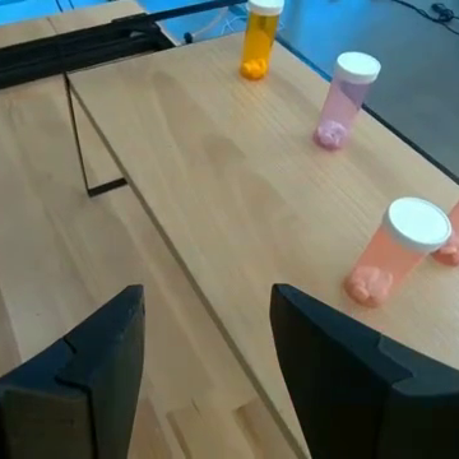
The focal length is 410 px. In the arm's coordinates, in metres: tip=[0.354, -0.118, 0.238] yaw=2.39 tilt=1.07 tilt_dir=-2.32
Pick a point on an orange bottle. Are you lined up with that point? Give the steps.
Orange bottle: pixel (259, 38)
Where the gripper would land if lowered vertically: below the image
Gap right in the image ≈ 0.054 m
Gap up in the image ≈ 0.266 m
Image right, in the arm's axes = (cos(yaw), sin(yaw)) = (cos(2.39), sin(2.39)) = (-0.731, 0.683)
Image up, in the arm's axes = (-sin(yaw), cos(yaw)) = (-0.683, -0.731)
Move = gap right × image right + gap up × image up = 0.054 × (-0.731, 0.683) + 0.266 × (-0.683, -0.731) = (-0.221, -0.158) m
Target = tip + move = (0.354, -0.118) + (-0.221, -0.158) = (0.133, -0.276) m
Distance to move = √((-0.221)² + (-0.158)²) = 0.272 m
Lined up (within 0.02 m)? 0.272 ≥ 0.02, so no
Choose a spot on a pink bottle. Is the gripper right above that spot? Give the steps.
Pink bottle: pixel (343, 96)
Where the gripper would land if lowered vertically: below the image
Gap right in the image ≈ 0.097 m
Gap up in the image ≈ 0.183 m
Image right, in the arm's axes = (cos(yaw), sin(yaw)) = (cos(2.39), sin(2.39)) = (-0.731, 0.683)
Image up, in the arm's axes = (-sin(yaw), cos(yaw)) = (-0.683, -0.731)
Move = gap right × image right + gap up × image up = 0.097 × (-0.731, 0.683) + 0.183 × (-0.683, -0.731) = (-0.196, -0.068) m
Target = tip + move = (0.354, -0.118) + (-0.196, -0.068) = (0.158, -0.186) m
Distance to move = √((-0.196)² + (-0.068)²) = 0.207 m
Lined up (within 0.02 m)? 0.207 ≥ 0.02, so no
